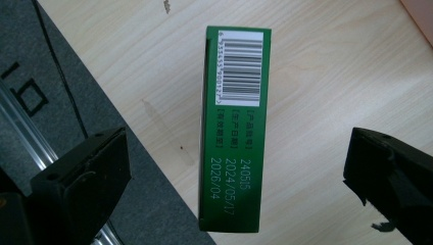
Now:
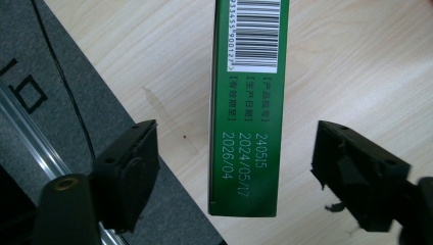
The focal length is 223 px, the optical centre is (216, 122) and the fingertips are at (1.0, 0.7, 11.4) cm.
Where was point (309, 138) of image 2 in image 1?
[300, 150]
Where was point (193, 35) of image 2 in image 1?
[190, 51]
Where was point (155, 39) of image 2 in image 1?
[155, 54]
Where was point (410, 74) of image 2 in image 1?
[395, 91]
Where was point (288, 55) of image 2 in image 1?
[279, 74]
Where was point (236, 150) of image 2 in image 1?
[223, 173]
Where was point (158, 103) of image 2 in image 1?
[157, 116]
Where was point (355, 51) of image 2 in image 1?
[344, 69]
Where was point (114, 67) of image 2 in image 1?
[115, 81]
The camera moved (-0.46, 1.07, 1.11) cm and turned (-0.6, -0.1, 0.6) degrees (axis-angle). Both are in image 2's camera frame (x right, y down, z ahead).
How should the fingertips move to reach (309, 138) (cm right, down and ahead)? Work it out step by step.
In image 1: (300, 150)
Lens distortion: small
Corrected for the turn = (300, 150) rotated by (0.6, 0.1, -0.6) degrees = (301, 147)
Parallax in y = 147 − 138 = 9 px, too small to triangulate
Depth ≈ 22.6 cm
Right of the camera = (x − centre x) × depth / focal length = (309 − 216) × 22.6 / 223 = 9.4 cm
Down from the camera = (y − centre y) × depth / focal length = (138 − 122) × 22.6 / 223 = 1.6 cm
From the fingertips = (right, down, depth) − fingertips = (9.4, 1.6, 22.6) − (1.0, 0.7, 11.4) = (8.4, 0.9, 11.2) cm
Is that point where the fingertips would close? no
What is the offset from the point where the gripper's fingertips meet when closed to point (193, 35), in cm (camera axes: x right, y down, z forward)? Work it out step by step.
In image 1: (190, 51)
Lens distortion: small
Corrected for the turn = (190, 51) rotated by (0.6, 0.1, -0.6) degrees = (190, 49)
Parallax in y = 49 − 35 = 14 px
Pixels from centre = 49 − 122 = -73 px
Depth = (focal length × move down − pixels from centre × move ahead) / parallax = (223 × 1.07 − (-73) × 1.11) / 14 = (238.61 − (-81.03)) / 14 = 319.64 / 14 = 22.8 cm
Right of the camera ≈ -2.4 cm
Down from the camera ≈ -9.1 cm
From the fingertips = (right, down, depth) − fingertips = (-2.4, -9.1, 22.8) − (1.0, 0.7, 11.4) = (-3.4, -9.8, 11.4) cm
Is that point where the fingertips would close? no
